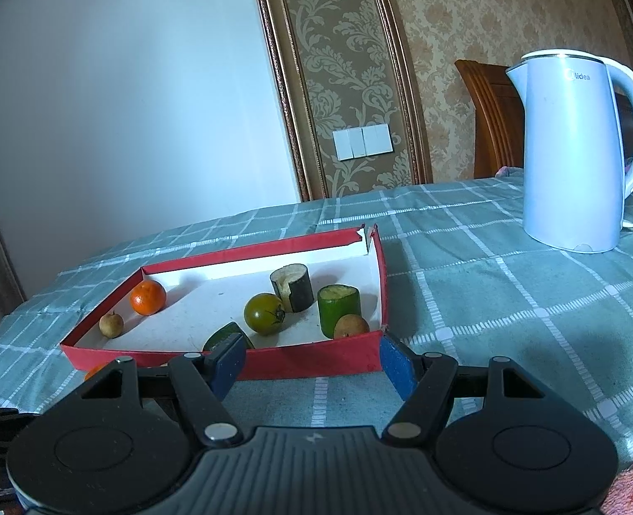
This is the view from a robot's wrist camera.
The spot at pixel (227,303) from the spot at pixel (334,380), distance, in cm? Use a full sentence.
The distance separating the spot at pixel (227,303) and the spot at pixel (334,380) is roughly 17 cm.
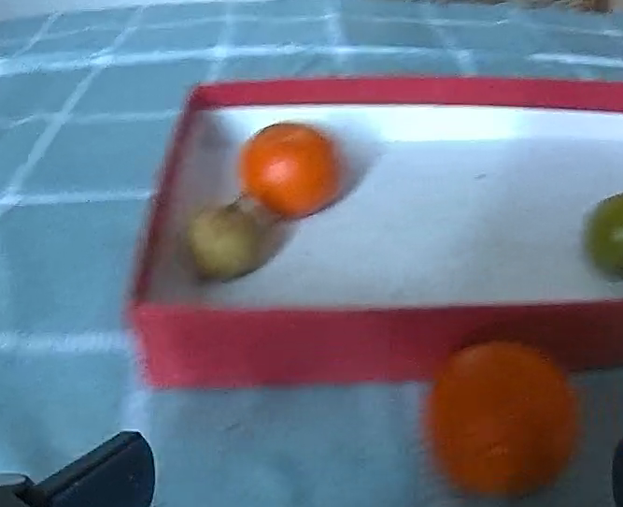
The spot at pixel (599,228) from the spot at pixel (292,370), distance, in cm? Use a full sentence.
The distance separating the spot at pixel (599,228) and the spot at pixel (292,370) is roughly 13 cm.
